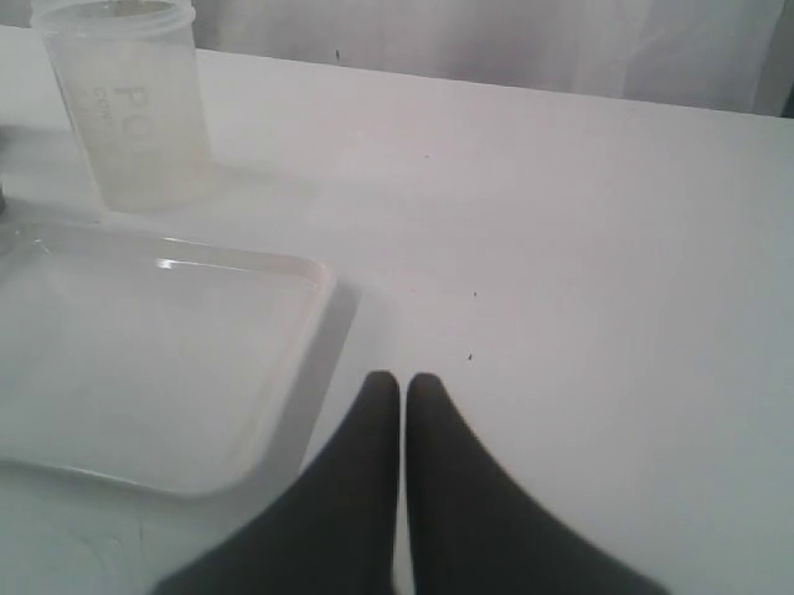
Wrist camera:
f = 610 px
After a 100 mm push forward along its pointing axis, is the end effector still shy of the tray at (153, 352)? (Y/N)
Y
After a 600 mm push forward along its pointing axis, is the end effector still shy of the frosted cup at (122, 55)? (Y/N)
N
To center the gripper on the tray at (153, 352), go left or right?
left
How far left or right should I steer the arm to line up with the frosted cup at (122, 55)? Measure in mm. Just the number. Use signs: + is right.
-174
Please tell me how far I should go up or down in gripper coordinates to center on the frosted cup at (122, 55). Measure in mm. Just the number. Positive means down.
-64
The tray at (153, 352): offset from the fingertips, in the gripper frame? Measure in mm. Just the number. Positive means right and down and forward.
-136, 92, 209
